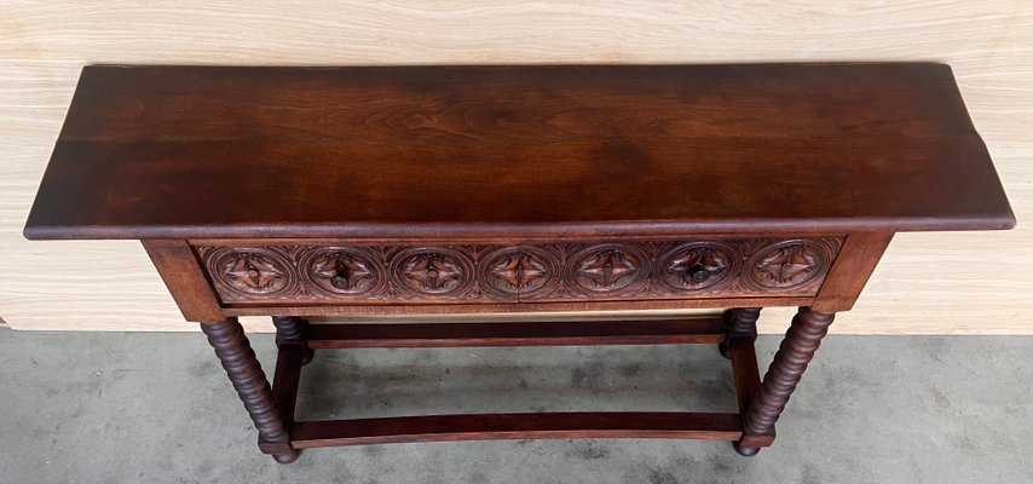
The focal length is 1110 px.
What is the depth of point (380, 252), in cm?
169.0
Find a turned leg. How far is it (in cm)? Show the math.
Position in the image: (783, 378)
Edges: (743, 454), (817, 312)
Span in pixels = √((817 - 743)² + (454 - 312)²) = 160 px
True span ≈ 30.4 cm
Depth = focal length · true span / span in pixels = 1110 · 30.4 / 160 = 210.9 cm
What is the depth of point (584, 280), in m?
1.757
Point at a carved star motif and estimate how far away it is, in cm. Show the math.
Position in the image: (789, 265)
Edges: (760, 271), (817, 260)
Span in pixels = √((817 - 760)² + (271 - 260)²) = 58 px
True span ≈ 9.1 cm
Depth = focal length · true span / span in pixels = 1110 · 9.1 / 58 = 174.2 cm
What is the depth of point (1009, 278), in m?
2.373
